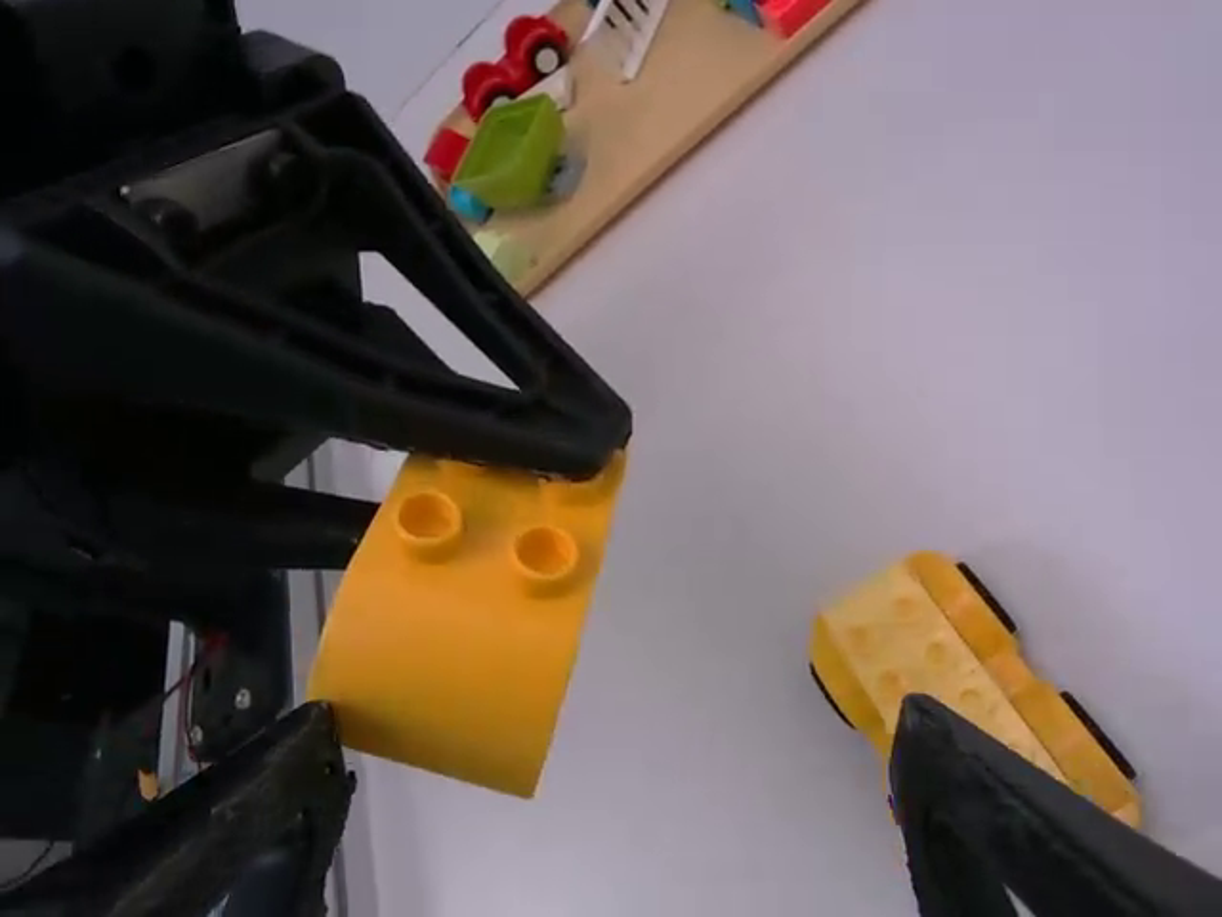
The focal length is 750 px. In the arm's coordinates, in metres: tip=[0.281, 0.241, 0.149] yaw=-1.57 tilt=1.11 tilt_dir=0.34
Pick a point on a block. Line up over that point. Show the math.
Block: pixel (468, 602)
Spot straight below the gripper: (959, 845)
Offset right in the picture ≈ -0.010 m
Offset up in the picture ≈ 0.015 m
Picture right, in the arm's axes = (cos(yaw), sin(yaw)) = (cos(-1.57), sin(-1.57)) = (0.001, -1.000)
Picture up, in the arm's axes = (-sin(yaw), cos(yaw)) = (1.000, 0.001)
Move = offset right × picture right + offset up × picture up = -0.010 × (0.001, -1.000) + 0.015 × (1.000, 0.001) = (0.015, 0.010) m
New position = tip + move = (0.281, 0.241) + (0.015, 0.010) = (0.296, 0.251) m
Distance to move = √(0.015² + 0.010²) = 0.018 m
Lined up before the move (within 0.02 m)? 0.018 < 0.02, so yes
